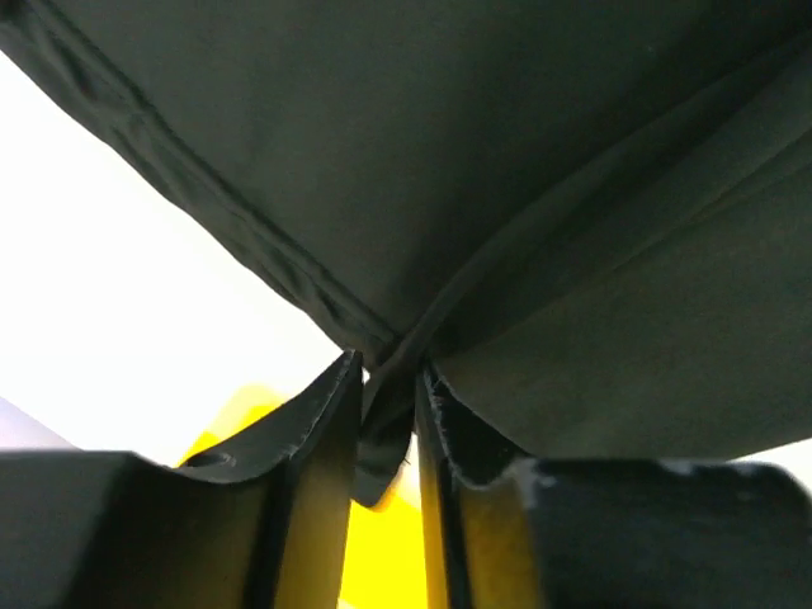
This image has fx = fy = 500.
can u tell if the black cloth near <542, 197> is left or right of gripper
Right, I think.

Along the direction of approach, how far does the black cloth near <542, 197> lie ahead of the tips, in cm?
Roughly 2.3cm ahead of the tips.

